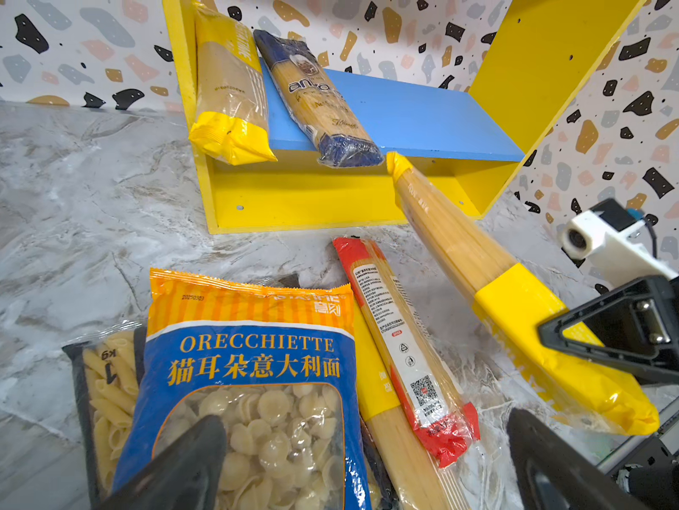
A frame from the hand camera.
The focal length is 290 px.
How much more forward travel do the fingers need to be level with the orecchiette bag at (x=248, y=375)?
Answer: 9.6cm
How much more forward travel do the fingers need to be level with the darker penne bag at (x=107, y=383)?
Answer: 11.3cm
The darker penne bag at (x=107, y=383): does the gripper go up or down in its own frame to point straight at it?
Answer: down
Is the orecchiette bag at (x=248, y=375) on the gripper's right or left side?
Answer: left
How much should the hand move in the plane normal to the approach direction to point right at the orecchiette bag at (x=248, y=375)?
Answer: left 8.6cm, down 7.3cm
